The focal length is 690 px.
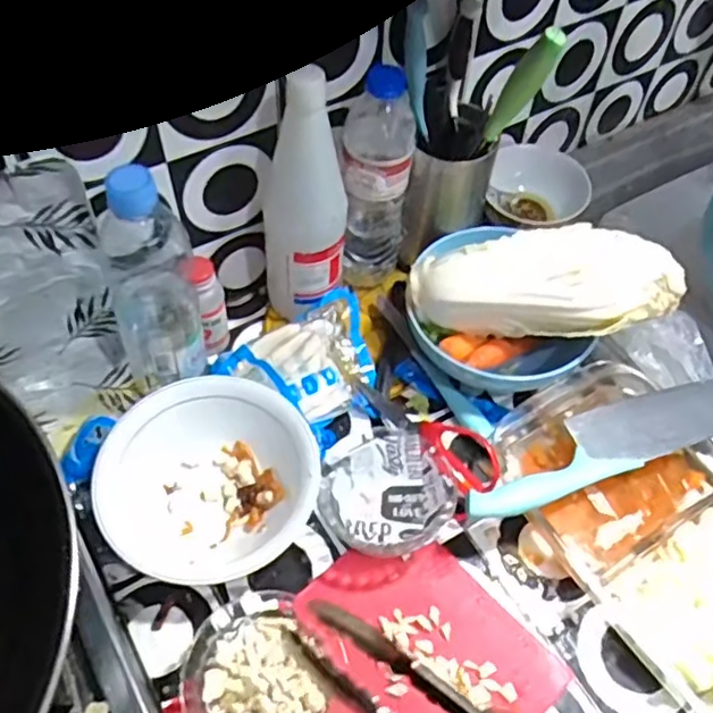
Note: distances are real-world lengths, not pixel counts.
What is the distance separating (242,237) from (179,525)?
0.257m

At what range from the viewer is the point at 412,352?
63.8 centimetres

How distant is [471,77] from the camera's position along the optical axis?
64.1 centimetres

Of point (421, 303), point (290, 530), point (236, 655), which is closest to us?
point (236, 655)

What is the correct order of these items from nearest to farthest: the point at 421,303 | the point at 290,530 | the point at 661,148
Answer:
1. the point at 290,530
2. the point at 421,303
3. the point at 661,148

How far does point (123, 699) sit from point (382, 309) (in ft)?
1.289

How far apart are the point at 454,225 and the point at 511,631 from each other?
363mm

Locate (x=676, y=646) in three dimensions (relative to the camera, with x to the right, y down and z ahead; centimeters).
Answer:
(23.0, 20.9, 49.4)

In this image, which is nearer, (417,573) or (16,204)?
(16,204)

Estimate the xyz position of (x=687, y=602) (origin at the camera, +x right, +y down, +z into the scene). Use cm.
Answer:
(24.9, 18.5, 51.8)

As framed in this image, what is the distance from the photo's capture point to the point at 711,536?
0.545 meters

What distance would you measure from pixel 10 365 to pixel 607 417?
504mm

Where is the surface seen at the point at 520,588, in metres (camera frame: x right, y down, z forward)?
(0.130, 0.183, 0.543)

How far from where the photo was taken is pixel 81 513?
54.4cm

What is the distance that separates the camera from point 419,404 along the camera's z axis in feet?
2.079

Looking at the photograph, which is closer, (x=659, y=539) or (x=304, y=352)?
(x=659, y=539)

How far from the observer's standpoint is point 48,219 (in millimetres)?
503

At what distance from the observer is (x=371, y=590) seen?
0.537 m

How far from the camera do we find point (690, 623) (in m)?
0.507

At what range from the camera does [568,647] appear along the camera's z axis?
0.523 meters

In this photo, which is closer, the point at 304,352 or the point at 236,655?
the point at 236,655

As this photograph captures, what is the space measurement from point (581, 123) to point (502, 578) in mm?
511

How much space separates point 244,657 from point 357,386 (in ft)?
0.816
